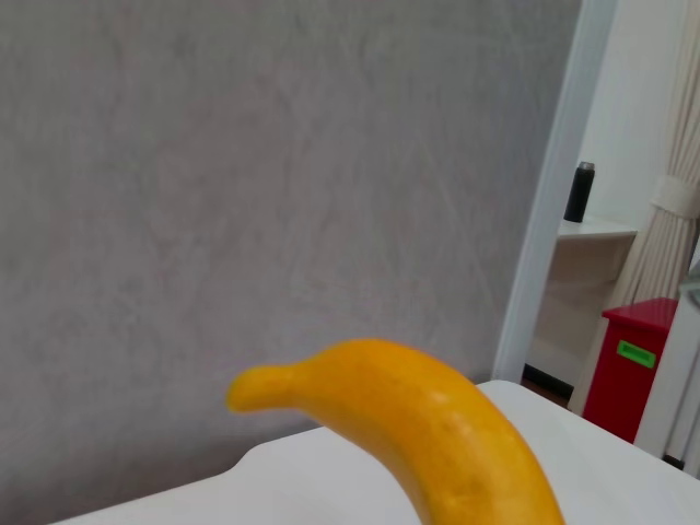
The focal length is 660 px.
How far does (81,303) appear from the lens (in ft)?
1.549

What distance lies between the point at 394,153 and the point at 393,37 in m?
0.101

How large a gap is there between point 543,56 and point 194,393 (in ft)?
1.604

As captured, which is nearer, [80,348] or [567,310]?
[80,348]

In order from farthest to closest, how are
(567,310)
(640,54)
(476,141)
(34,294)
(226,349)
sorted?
(567,310)
(640,54)
(476,141)
(226,349)
(34,294)

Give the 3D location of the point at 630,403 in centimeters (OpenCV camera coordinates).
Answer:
(68.9, 33.0, 161.2)

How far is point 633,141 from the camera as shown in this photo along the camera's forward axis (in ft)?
6.787

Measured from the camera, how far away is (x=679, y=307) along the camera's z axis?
4.630ft

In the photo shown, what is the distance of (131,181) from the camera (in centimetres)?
46.5

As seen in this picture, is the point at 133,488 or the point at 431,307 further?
the point at 431,307

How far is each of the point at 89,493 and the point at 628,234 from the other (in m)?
1.864

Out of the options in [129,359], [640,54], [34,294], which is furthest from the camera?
[640,54]

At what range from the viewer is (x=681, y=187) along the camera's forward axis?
187.0 cm

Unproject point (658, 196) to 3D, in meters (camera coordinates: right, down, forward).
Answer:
(0.910, -0.200, 1.937)

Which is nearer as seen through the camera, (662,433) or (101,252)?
(101,252)

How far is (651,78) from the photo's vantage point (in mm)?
2002

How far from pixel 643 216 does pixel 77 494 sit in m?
1.926

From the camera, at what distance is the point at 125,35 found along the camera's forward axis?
0.431m

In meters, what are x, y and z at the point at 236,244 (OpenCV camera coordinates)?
(-0.085, -0.017, 0.537)

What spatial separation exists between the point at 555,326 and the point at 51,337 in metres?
2.066

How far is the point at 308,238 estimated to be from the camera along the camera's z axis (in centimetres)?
58.3

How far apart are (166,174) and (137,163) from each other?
0.023 metres

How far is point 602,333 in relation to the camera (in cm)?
207.4
